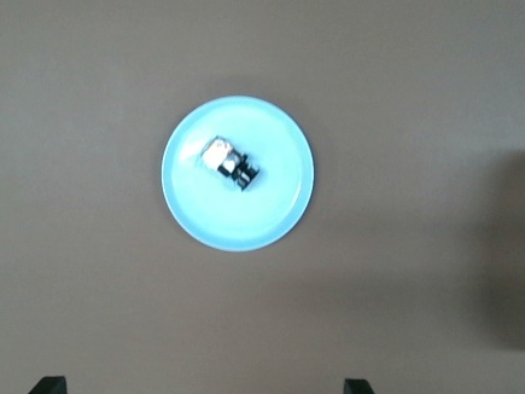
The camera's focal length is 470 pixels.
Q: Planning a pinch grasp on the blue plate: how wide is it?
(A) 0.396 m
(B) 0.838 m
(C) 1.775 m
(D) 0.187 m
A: D
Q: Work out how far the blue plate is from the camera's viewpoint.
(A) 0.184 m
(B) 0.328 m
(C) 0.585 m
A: C
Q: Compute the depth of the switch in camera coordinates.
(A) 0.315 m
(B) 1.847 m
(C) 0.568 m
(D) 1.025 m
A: C
